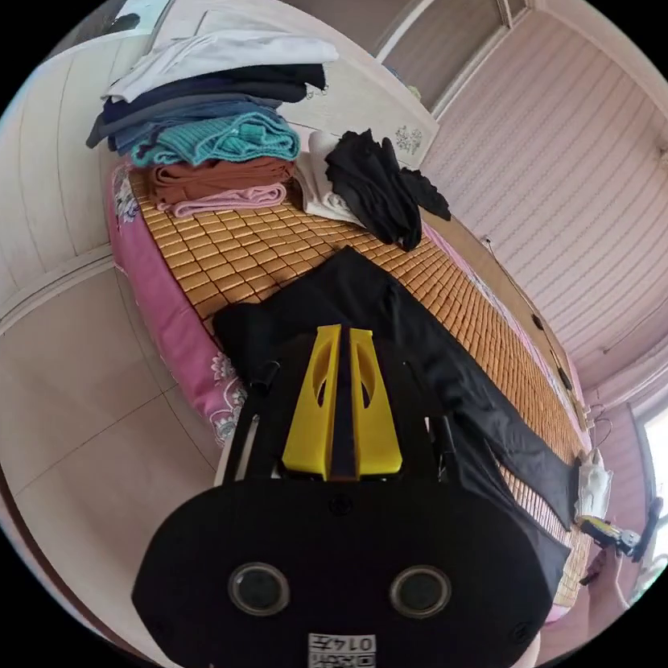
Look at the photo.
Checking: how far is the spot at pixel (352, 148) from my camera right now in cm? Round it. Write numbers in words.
forty-six centimetres
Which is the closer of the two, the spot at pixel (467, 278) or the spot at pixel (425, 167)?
the spot at pixel (467, 278)
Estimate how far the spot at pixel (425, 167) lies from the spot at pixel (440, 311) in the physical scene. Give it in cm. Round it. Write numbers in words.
one hundred sixty-nine centimetres
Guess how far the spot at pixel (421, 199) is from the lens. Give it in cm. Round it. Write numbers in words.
one hundred sixteen centimetres
